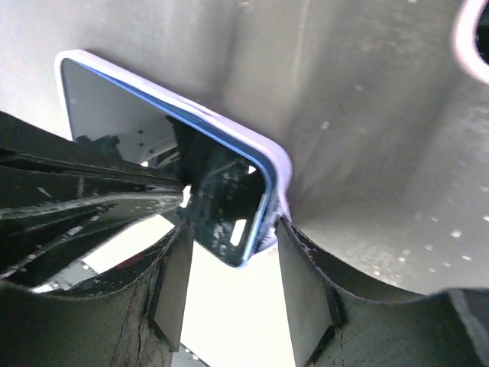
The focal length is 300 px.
Prompt: The gripper tips — how far from the pale lilac phone case seen at (280, 174) (centimeters)?
Response: 4 cm.

